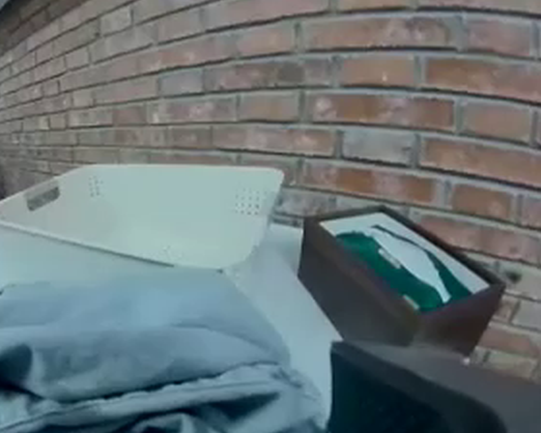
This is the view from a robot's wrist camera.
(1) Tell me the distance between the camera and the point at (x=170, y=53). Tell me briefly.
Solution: Around 0.527 m.
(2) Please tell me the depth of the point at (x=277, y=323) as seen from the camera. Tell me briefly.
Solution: Close to 0.338 m.
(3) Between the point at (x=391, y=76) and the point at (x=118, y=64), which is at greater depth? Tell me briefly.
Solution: The point at (x=118, y=64) is farther.
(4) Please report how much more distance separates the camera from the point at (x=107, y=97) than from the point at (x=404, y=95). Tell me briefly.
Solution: by 0.190 m
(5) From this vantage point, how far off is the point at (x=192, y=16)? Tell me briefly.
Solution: Around 0.482 m.
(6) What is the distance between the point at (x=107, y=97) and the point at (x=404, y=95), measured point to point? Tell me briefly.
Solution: The distance is about 0.648 m.
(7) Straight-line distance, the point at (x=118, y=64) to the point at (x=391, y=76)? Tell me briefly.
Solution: Looks like 0.568 m.
